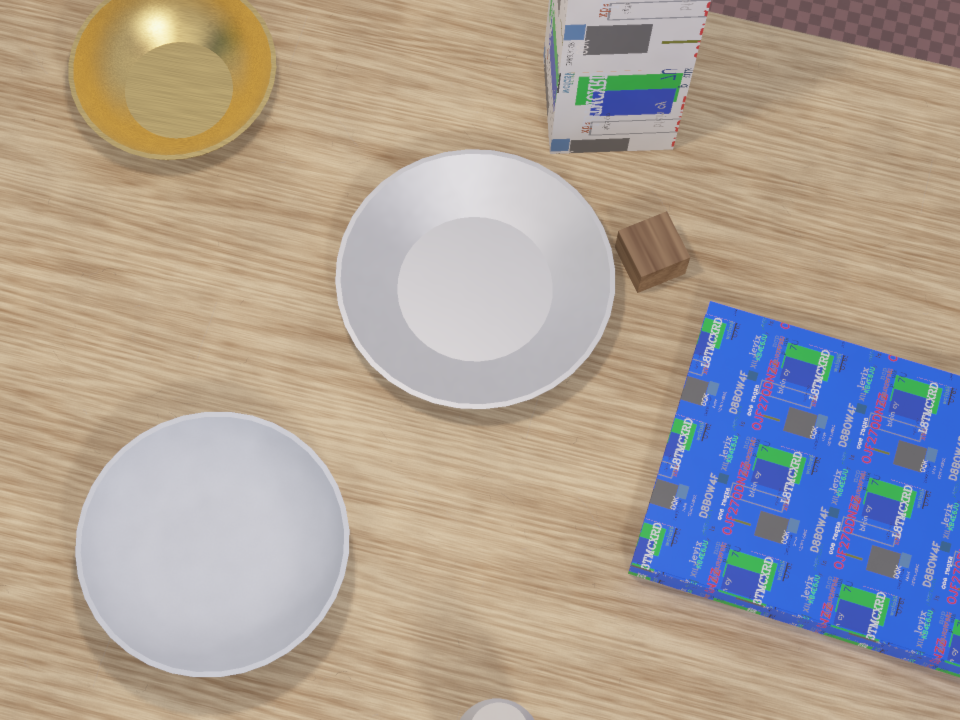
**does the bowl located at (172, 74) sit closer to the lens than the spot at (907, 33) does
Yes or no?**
yes

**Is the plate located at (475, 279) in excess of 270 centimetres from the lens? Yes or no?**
no

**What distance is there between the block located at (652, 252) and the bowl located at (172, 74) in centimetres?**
roughly 32.3 centimetres

